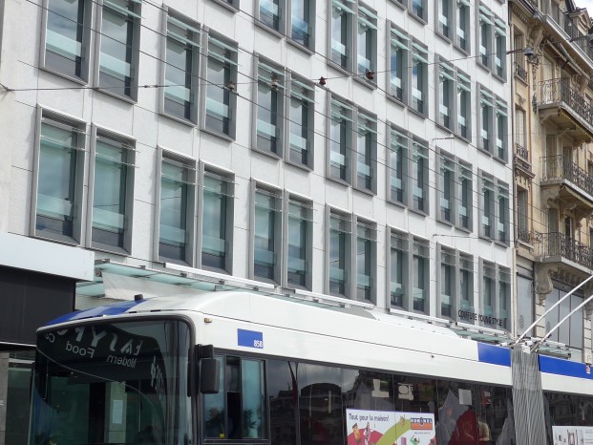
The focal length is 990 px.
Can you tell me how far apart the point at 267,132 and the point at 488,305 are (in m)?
14.6

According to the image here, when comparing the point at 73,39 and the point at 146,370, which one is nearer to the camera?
the point at 146,370

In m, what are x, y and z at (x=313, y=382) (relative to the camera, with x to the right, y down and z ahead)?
(0.23, 2.11, 13.03)

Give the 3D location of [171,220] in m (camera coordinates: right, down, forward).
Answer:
(-2.75, -0.05, 22.02)

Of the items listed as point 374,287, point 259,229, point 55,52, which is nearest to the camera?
point 55,52

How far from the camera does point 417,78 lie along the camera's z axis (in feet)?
109

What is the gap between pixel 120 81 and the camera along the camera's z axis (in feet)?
69.5

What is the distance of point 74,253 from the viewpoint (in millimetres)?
17408

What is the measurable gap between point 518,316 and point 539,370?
19046 millimetres

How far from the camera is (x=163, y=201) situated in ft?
71.5

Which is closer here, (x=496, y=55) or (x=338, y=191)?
(x=338, y=191)

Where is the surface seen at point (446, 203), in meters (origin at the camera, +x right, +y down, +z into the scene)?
(5.13, -0.63, 33.99)

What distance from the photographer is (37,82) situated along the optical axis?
19131 mm

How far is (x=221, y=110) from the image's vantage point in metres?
23.9

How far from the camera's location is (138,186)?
69.0 feet

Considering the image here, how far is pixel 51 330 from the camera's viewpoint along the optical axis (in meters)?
12.1

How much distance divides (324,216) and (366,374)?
13106mm

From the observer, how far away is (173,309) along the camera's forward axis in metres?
11.3

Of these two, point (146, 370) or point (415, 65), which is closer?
point (146, 370)

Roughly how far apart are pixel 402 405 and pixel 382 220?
1517cm

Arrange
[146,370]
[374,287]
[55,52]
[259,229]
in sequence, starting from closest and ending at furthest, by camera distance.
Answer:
[146,370] → [55,52] → [259,229] → [374,287]

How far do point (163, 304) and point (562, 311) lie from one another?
1331 inches

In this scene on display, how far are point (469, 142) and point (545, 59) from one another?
410 inches
